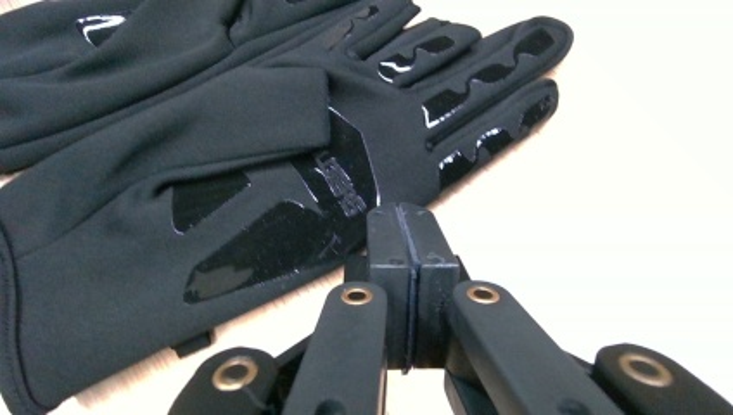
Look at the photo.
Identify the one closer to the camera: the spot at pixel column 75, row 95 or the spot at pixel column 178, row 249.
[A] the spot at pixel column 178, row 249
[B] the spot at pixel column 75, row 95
A
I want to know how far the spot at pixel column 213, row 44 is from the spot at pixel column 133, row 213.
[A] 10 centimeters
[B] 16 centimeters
A
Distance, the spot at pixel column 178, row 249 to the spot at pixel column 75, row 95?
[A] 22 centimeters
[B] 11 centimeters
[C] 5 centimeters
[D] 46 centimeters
B
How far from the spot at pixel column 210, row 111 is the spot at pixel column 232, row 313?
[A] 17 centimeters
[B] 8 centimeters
B
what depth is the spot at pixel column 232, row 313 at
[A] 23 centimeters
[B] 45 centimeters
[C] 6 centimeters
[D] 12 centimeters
D
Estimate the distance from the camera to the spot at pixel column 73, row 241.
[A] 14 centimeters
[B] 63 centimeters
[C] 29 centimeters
A
